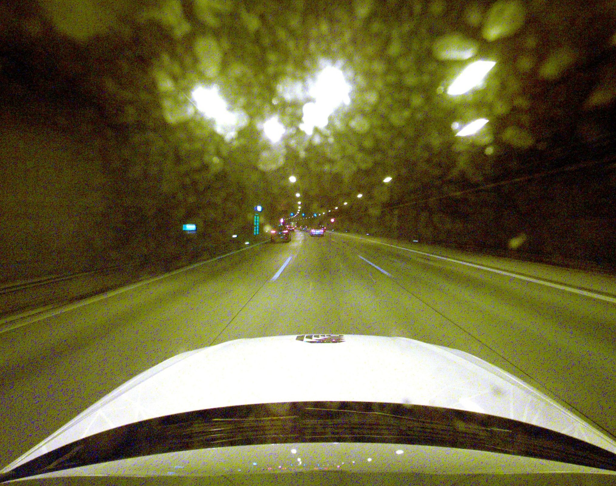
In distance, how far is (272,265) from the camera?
1163 centimetres

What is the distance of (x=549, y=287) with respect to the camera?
6.82 meters

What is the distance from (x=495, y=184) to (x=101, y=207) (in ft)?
55.9

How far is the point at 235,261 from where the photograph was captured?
13064 mm

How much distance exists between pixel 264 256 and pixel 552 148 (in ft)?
44.4

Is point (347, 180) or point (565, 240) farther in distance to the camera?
point (347, 180)

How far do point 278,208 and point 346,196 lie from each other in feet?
89.9

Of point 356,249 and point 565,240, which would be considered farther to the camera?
point 356,249

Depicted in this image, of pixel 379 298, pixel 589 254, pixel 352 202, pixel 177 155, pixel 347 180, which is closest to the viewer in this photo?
pixel 379 298

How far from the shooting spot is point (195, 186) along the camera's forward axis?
15.7 meters

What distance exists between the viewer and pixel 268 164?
56.4 feet

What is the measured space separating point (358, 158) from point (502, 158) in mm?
6716

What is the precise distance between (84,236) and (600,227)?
16.2 m

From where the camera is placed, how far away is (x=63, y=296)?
6529 mm

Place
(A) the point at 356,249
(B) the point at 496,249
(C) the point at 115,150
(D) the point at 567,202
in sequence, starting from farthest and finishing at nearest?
(A) the point at 356,249 > (B) the point at 496,249 > (D) the point at 567,202 > (C) the point at 115,150

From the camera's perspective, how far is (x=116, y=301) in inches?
257

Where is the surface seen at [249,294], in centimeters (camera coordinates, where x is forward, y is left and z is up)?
(673, 131, -114)

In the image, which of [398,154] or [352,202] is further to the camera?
[352,202]

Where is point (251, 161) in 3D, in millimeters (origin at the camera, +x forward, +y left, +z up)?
(16311, 3179, 4573)

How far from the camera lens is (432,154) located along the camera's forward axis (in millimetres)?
13557

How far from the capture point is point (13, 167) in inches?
249

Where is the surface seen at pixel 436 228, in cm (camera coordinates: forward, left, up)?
(2267, -1010, 114)

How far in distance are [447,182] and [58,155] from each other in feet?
69.5
